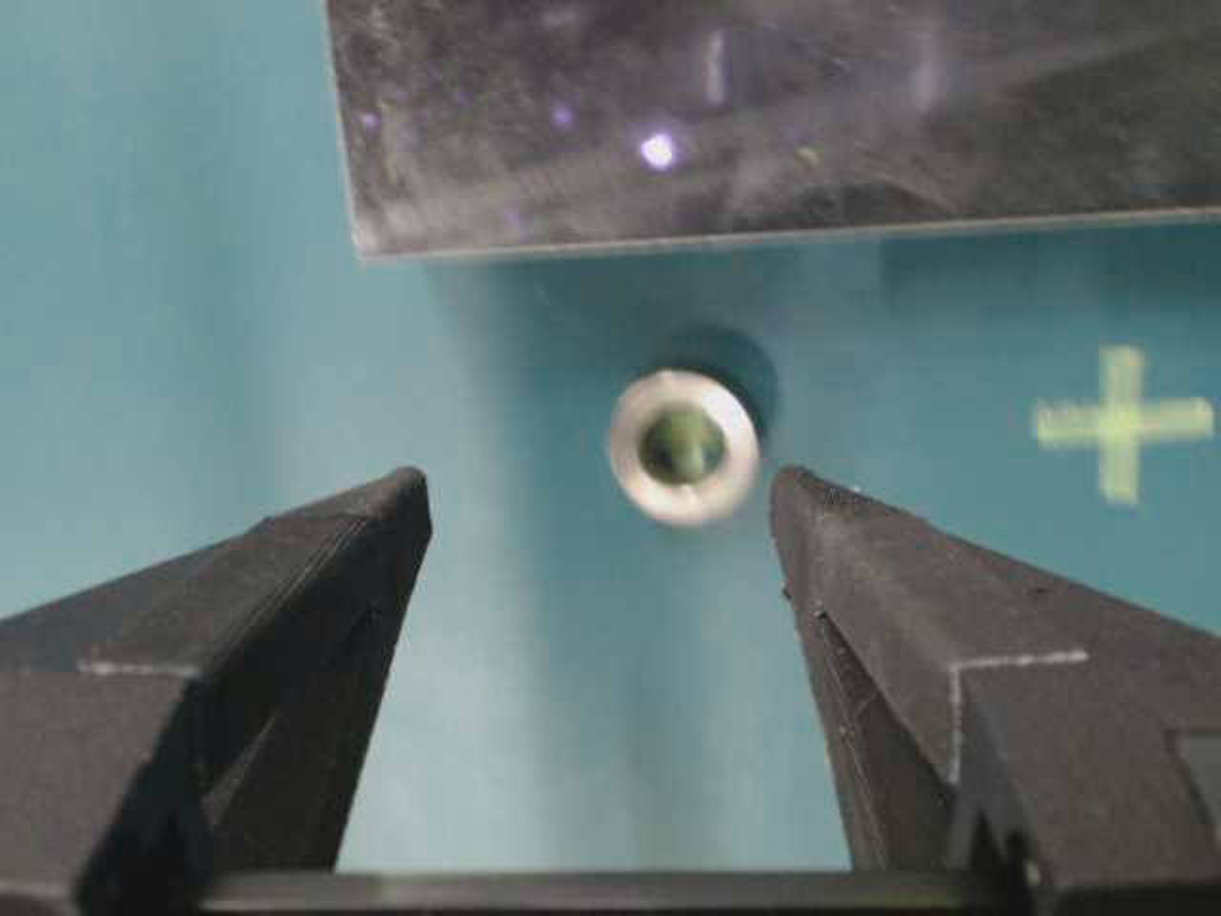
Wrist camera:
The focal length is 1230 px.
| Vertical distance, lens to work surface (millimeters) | 206 |
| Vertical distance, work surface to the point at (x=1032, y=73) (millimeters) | 25 |
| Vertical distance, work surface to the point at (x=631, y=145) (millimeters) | 25 |
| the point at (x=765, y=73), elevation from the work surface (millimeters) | 25 |
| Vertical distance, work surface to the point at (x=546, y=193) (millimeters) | 25 |
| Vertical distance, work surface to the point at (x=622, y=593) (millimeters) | 0 |
